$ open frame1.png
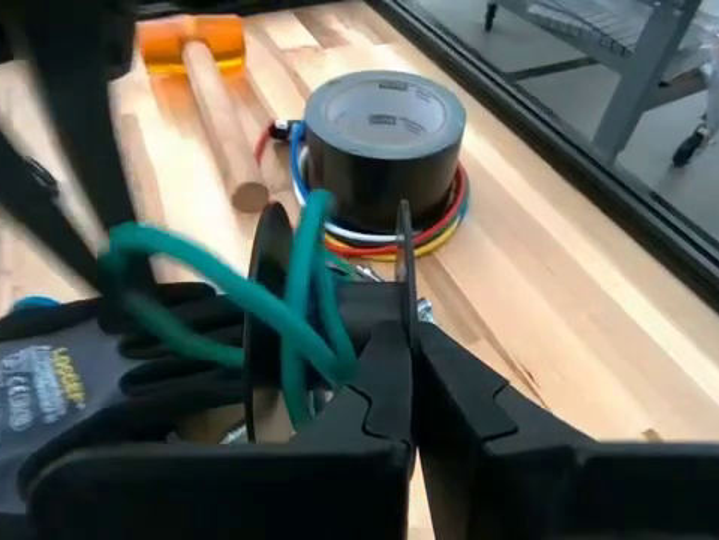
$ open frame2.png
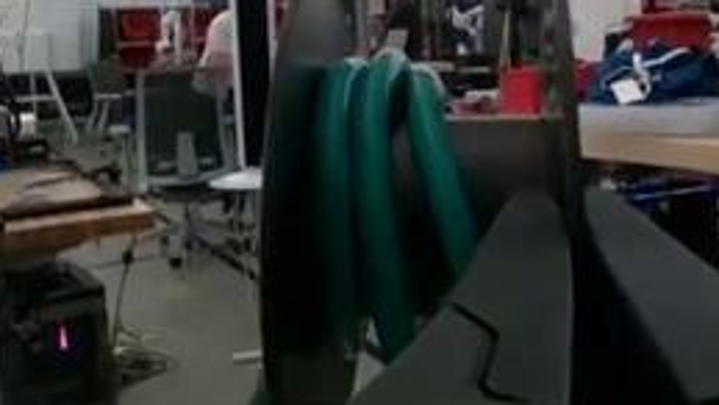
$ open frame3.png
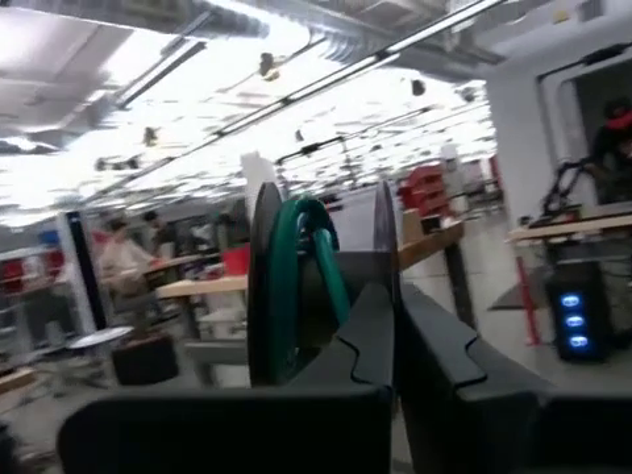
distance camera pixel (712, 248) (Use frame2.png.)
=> approx. 340.2 centimeters
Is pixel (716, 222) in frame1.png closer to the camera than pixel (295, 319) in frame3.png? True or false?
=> false
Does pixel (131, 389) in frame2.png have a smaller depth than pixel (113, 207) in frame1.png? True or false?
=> false
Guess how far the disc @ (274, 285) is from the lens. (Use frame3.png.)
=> approx. 11.3 centimeters
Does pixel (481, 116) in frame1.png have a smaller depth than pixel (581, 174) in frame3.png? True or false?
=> true
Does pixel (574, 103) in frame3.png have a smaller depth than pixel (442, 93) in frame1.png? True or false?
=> false
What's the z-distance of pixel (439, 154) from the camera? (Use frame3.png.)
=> approx. 526.9 centimeters
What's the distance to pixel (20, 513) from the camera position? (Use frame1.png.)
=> approx. 19.0 centimeters
